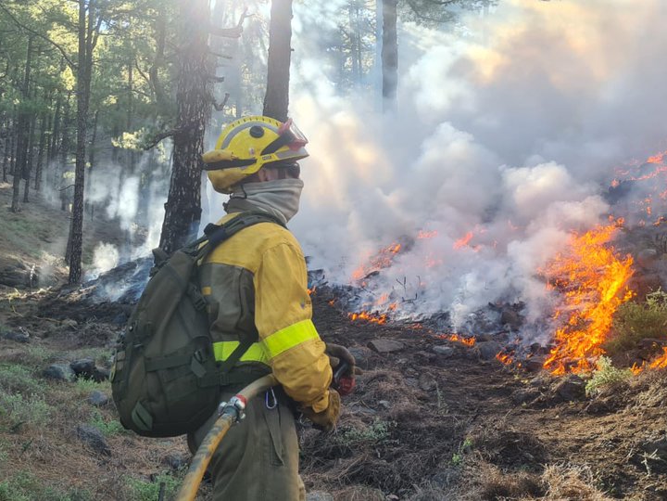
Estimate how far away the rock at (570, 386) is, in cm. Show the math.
Endpoints: (551, 390), (585, 390)
Actual size ≈ 33.0 cm
Size in the image = 585 − 551 = 34 px
Focal length ≈ 650 px
Depth = focal length × actual size / size in the image = 650 × 33.0 / 34 = 630.9 cm
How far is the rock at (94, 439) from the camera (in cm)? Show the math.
Endpoints: (78, 425), (110, 454)
Actual size ≈ 34.3 cm
Size in the image = √((110 − 78)² + (454 − 425)²) = 43 px
Depth = focal length × actual size / size in the image = 650 × 34.3 / 43 = 518.5 cm
